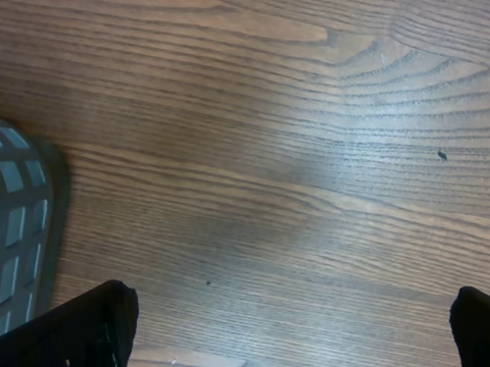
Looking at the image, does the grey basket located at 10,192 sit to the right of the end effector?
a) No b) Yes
a
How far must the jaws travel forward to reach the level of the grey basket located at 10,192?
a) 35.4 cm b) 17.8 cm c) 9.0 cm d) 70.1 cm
c
